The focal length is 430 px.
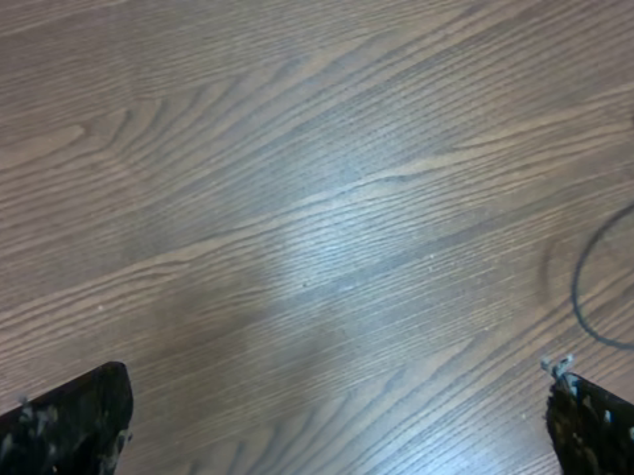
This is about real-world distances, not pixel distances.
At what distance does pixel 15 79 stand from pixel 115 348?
0.757 feet

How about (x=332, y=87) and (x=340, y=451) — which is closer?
(x=340, y=451)

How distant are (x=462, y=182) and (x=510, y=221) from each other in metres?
0.06

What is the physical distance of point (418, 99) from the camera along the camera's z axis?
380 mm

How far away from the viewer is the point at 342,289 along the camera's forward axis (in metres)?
0.36

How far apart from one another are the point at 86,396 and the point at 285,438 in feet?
0.98

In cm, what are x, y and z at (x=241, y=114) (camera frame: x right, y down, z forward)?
(-6.3, -10.5, 36.8)

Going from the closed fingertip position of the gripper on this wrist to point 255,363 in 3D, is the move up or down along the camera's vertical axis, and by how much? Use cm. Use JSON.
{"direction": "down", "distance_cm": 6.9}

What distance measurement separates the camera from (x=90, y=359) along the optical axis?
34.5 cm

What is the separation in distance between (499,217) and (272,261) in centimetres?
20.5

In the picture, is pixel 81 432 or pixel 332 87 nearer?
pixel 81 432

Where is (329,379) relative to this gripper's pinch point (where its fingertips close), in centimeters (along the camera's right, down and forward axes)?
(0.5, 8.4, 26.0)

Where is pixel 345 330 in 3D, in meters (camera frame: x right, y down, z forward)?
(0.024, 0.078, 0.359)

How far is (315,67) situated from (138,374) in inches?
11.53

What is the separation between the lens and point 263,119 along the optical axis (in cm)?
36.9

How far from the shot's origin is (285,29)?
377mm

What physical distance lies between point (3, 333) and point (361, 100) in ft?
1.12

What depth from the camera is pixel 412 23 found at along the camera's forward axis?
38.6 cm

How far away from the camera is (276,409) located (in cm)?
35.1

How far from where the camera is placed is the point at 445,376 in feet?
1.19

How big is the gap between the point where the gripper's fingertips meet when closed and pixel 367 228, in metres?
0.28

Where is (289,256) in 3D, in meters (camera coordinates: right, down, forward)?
(-0.022, 0.016, 0.361)

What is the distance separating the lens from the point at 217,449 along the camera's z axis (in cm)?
34.5

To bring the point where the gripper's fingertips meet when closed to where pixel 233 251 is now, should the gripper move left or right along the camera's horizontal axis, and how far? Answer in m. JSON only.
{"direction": "left", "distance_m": 0.074}
